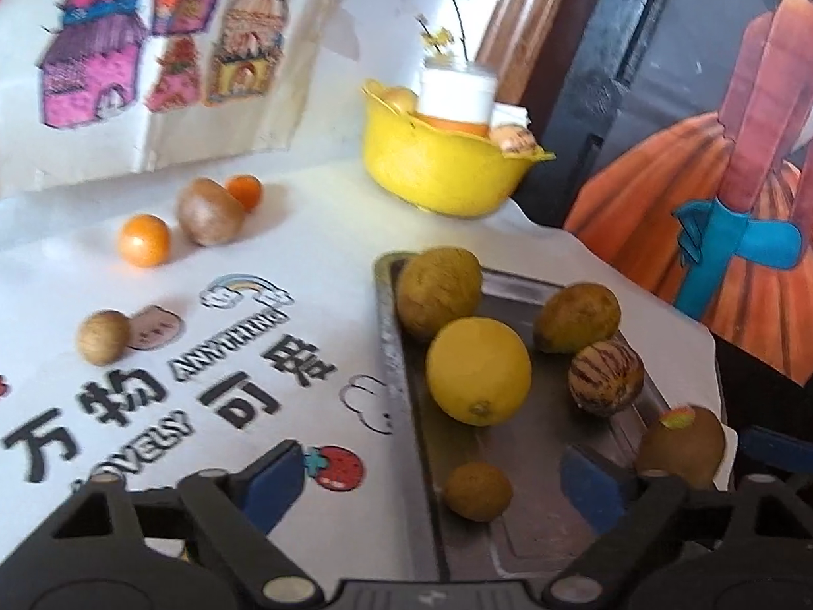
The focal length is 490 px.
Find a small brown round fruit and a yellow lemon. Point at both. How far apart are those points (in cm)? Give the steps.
Small brown round fruit: at (103, 334), depth ~ 19.3 cm
Yellow lemon: at (477, 365), depth ~ 24.3 cm
Offset across the image ~ 17.8 cm
Depth offset = 24.3 - 19.3 = 5.0 cm
Total distance = sqrt(offset across the image**2 + depth offset**2) = sqrt(17.8**2 + 5.0**2) = 18.5 cm
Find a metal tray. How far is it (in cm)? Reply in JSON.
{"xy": [532, 543], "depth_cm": 21.4}
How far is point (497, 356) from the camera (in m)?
0.25
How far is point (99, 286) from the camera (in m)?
0.24
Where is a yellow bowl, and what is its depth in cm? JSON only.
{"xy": [455, 174], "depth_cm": 45.7}
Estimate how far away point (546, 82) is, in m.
0.73
